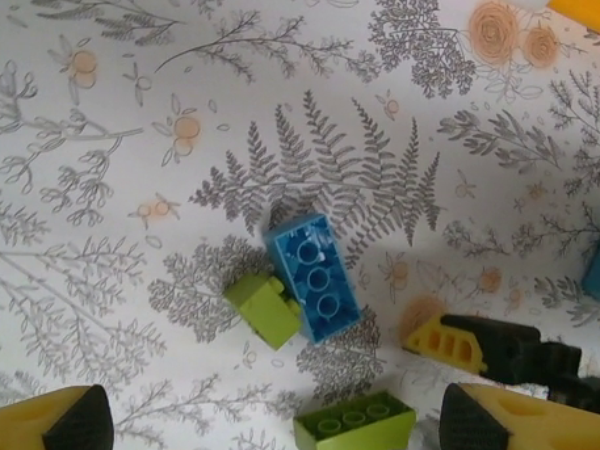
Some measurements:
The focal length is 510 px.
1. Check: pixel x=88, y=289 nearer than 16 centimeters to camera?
no
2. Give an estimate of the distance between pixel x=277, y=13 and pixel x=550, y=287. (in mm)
About 268 millimeters.
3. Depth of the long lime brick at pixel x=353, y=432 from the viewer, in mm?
Depth: 281 millimeters.
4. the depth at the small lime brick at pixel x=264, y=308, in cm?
It's 25.4 centimeters away.
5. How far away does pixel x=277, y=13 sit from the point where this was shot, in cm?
Maybe 27.6 centimeters.
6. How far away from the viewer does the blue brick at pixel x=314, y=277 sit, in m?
Maybe 0.281 meters.
